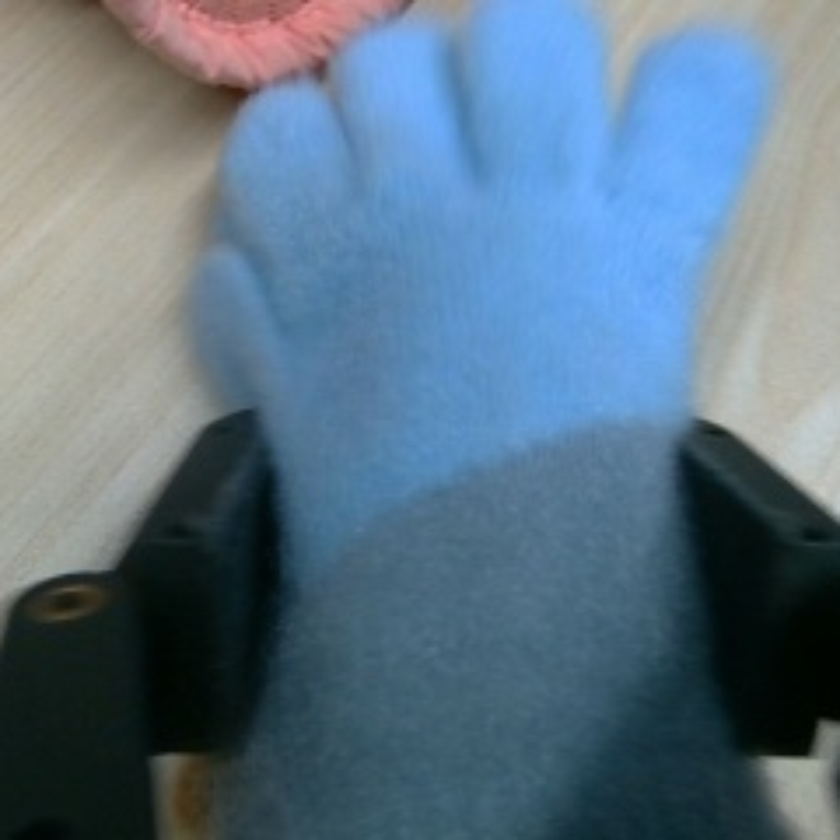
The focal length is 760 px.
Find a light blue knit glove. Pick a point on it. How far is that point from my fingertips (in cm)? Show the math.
Where the fingertips would meet: pixel (461, 463), depth ≈ 11.2 cm
Light blue knit glove: pixel (470, 225), depth ≈ 9.6 cm
Forward = object depth - fingertip depth = 9.6 - 11.2 = -1.6 cm
Right of the fingertips ≈ 0.0 cm
Down from the fingertips ≈ -3.1 cm
Distance = √(forward² + right² + down²) = √((-1.6)² + 0.0² + (-3.1)²) = 3.5 cm
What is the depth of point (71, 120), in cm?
13.3
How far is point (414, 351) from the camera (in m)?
0.09
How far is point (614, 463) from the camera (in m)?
0.09
